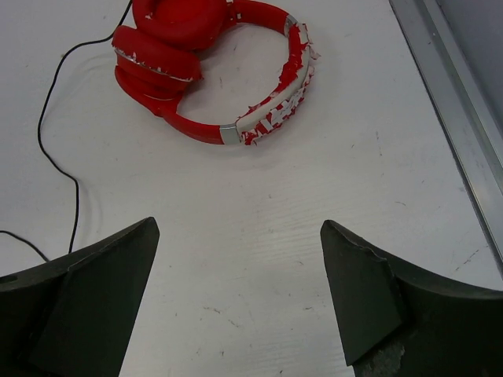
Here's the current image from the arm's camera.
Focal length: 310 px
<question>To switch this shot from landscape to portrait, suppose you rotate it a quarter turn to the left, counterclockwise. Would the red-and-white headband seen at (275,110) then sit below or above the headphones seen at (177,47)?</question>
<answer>Above.</answer>
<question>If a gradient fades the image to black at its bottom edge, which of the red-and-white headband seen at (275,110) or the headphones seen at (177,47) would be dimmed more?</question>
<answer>The red-and-white headband.</answer>
